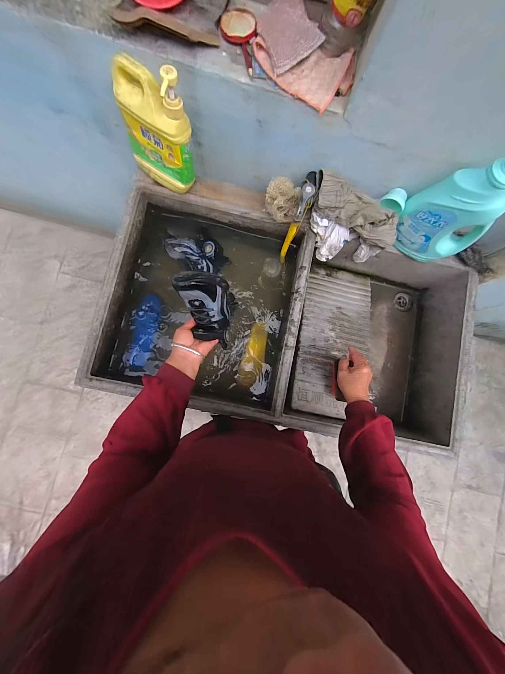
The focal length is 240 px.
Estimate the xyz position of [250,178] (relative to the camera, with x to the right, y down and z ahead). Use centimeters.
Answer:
(-0.6, -42.4, 64.9)

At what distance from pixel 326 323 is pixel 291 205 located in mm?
341

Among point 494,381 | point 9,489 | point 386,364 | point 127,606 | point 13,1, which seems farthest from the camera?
point 494,381

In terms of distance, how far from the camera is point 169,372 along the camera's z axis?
0.435m

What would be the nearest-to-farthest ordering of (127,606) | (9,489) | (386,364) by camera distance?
1. (127,606)
2. (386,364)
3. (9,489)

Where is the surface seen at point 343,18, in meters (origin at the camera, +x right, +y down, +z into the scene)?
(0.146, -0.511, 0.390)

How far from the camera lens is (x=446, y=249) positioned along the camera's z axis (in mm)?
599

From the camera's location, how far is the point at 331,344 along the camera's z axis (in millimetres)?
721

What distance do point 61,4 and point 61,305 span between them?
1131mm

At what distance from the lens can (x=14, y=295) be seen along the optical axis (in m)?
1.206

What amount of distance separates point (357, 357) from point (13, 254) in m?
1.630

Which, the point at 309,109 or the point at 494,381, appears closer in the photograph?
the point at 309,109

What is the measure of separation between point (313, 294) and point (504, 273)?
1.620ft

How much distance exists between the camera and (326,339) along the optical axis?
2.372ft

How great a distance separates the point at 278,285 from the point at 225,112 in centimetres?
43.1

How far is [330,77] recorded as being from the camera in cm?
43.4

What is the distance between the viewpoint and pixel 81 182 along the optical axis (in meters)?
0.868

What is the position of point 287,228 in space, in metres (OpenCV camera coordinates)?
(0.094, -0.292, 0.656)

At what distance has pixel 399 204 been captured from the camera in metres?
0.570

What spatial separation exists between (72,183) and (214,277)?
874 millimetres

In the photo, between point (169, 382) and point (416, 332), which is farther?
point (416, 332)

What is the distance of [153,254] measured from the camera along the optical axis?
0.741 meters

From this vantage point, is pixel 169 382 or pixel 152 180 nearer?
pixel 169 382
